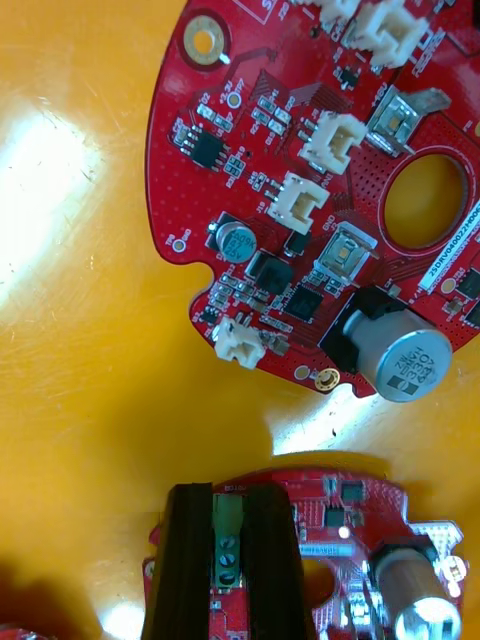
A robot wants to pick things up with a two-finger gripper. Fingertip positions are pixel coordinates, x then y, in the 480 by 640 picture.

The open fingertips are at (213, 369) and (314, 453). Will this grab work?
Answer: No

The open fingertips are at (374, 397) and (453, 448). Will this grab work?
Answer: No

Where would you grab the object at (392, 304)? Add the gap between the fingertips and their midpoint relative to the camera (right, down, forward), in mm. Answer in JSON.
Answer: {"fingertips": [[308, 406], [449, 266]], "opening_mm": 41, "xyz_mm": [30, 6, 82]}

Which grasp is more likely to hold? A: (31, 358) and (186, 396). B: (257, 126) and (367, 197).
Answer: B

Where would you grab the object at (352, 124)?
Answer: [[239, 128], [372, 211]]

